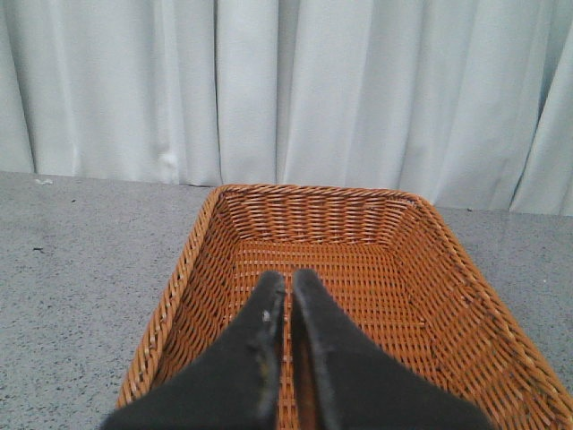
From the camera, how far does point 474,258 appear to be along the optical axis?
0.518 m

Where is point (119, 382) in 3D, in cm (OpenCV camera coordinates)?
(-12.0, 13.3, 32.0)

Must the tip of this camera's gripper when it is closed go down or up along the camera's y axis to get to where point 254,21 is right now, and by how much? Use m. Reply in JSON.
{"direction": "up", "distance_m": 0.252}

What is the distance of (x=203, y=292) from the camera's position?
0.354m

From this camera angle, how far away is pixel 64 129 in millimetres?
647

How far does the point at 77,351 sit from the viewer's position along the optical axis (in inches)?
13.58

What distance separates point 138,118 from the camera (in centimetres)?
62.3

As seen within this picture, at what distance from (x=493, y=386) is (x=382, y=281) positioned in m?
0.156

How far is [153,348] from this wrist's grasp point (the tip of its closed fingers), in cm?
17.3

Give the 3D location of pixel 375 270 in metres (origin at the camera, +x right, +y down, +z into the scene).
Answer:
(0.090, 0.075, 0.447)

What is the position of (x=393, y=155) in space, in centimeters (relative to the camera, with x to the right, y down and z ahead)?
(15.2, -6.0, 63.1)

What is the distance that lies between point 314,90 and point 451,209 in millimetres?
264

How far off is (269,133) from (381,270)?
0.264 metres

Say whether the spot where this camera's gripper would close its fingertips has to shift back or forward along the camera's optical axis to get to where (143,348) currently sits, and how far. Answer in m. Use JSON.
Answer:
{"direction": "forward", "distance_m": 0.144}

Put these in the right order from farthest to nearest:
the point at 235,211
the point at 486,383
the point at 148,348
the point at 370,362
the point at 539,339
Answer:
the point at 235,211 > the point at 539,339 > the point at 486,383 > the point at 148,348 > the point at 370,362

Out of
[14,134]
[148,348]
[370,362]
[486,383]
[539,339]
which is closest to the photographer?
[370,362]

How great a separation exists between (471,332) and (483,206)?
14.48 inches

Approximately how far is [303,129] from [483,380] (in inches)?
15.80

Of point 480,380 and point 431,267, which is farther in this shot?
point 431,267

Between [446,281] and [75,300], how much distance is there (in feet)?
1.070

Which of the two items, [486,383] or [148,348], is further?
[486,383]

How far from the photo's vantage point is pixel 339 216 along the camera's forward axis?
1.646 feet

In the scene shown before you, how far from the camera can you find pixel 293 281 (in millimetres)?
103

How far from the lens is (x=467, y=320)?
1.089ft

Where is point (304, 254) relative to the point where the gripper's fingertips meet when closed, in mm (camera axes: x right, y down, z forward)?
(19, 28, 353)

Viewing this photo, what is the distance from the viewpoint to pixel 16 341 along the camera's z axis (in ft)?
1.149

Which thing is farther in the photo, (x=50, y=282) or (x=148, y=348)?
(x=50, y=282)
